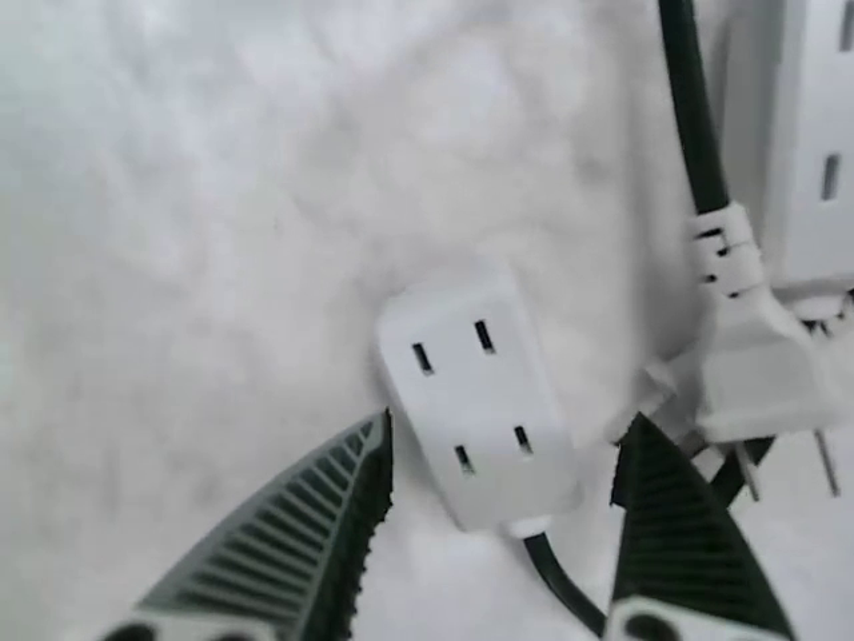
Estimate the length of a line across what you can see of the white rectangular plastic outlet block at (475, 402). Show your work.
True size ≈ 5.4 cm
Endpoints: (430, 280), (519, 521)
Size in pixels = √((519 - 430)² + (521 - 280)²) = 257 px
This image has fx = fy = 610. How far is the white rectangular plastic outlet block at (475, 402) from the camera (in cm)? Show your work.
Depth = focal length × true size / size in pixels = 610 × 5.4 / 257 = 12.8 cm
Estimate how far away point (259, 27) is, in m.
0.10
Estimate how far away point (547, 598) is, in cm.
14.6
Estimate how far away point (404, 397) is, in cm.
11.9
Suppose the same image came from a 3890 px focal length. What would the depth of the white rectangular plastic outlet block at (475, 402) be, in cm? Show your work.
Depth = focal length × true size / size in pixels = 3890 × 5.4 / 257 = 81.7 cm
